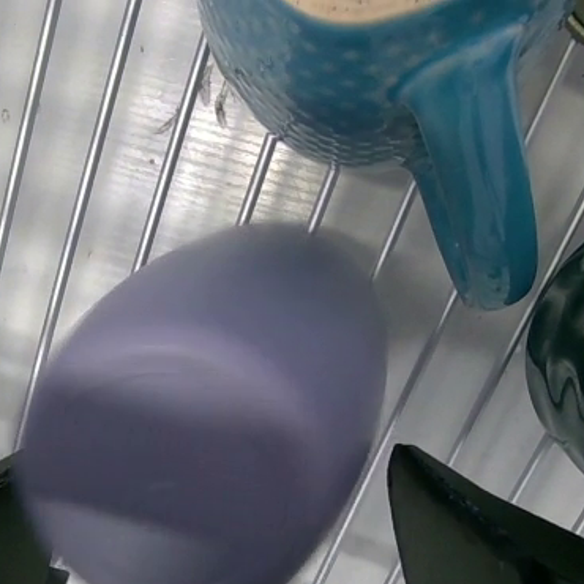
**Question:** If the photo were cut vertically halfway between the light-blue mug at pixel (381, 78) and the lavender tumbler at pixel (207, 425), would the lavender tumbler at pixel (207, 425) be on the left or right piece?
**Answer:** left

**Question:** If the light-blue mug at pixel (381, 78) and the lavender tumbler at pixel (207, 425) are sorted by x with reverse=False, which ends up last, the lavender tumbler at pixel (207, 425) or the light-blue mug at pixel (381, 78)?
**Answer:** the light-blue mug

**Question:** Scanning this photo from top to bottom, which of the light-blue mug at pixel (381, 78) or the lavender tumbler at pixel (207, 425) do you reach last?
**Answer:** the lavender tumbler

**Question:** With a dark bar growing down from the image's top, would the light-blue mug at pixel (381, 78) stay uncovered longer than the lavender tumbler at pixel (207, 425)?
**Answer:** no

